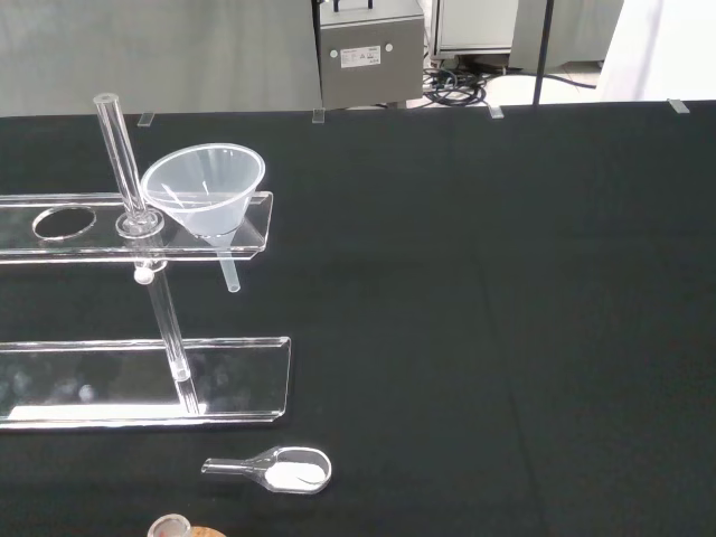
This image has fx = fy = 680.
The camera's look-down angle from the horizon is 40 deg.
